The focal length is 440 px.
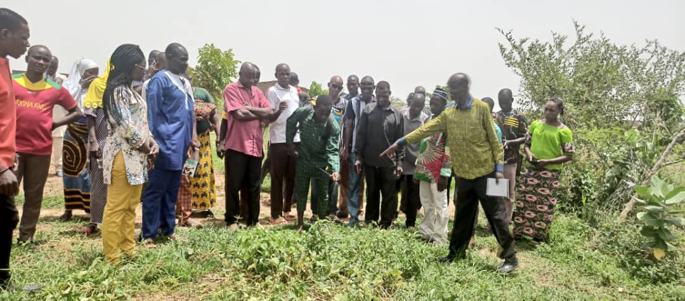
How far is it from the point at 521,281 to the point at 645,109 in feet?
21.6

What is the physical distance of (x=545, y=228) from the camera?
5.52m

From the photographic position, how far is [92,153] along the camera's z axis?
15.5 ft

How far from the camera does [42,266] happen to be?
362 cm

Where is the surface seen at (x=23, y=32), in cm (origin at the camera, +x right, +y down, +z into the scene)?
(-213, -79, 292)

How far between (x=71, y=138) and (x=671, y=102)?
439 inches

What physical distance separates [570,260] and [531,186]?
1.07 m

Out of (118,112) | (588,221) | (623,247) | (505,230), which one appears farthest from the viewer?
(588,221)

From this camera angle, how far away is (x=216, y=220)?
19.8 ft

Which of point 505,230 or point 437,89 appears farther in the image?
point 437,89

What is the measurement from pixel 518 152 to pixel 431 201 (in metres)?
1.79

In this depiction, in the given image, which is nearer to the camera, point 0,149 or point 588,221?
point 0,149

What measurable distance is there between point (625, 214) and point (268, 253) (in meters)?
4.70

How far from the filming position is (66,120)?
4586 millimetres

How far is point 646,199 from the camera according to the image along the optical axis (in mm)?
4777

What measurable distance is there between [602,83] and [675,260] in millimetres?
4439

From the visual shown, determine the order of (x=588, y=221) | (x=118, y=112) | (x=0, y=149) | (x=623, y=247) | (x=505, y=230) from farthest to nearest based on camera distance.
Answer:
(x=588, y=221), (x=623, y=247), (x=505, y=230), (x=118, y=112), (x=0, y=149)

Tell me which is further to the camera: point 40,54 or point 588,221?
point 588,221

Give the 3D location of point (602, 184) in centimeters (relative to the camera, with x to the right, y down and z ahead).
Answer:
(379, 49, 638)

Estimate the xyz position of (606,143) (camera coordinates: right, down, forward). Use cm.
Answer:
(413, -10, 686)

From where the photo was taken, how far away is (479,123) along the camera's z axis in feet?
13.8

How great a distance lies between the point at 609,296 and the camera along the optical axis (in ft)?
13.0

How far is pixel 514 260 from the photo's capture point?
13.9ft
